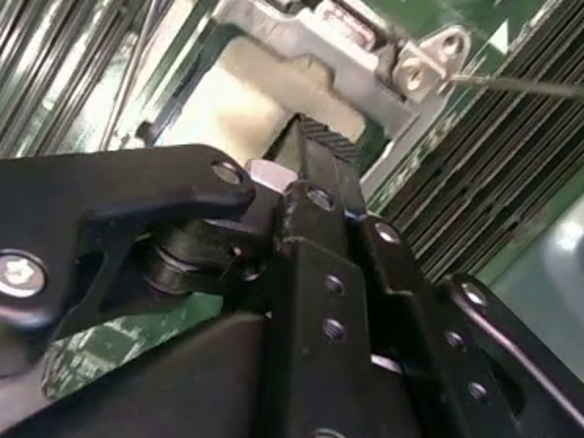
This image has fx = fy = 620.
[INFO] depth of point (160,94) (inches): 6
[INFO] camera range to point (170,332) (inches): 8
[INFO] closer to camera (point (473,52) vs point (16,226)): point (16,226)
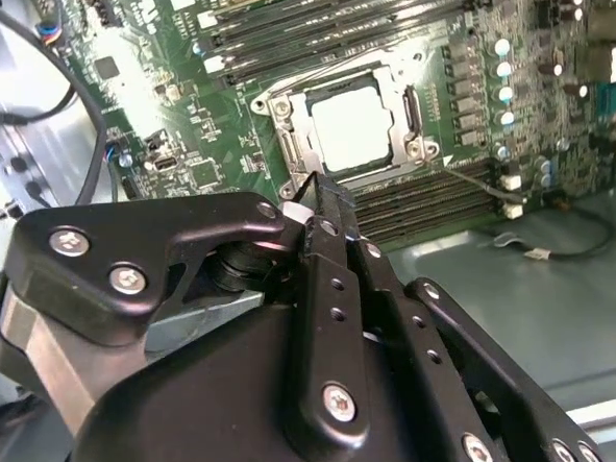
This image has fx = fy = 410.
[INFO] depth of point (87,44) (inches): 9
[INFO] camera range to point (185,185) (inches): 10
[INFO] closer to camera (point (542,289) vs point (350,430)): point (350,430)
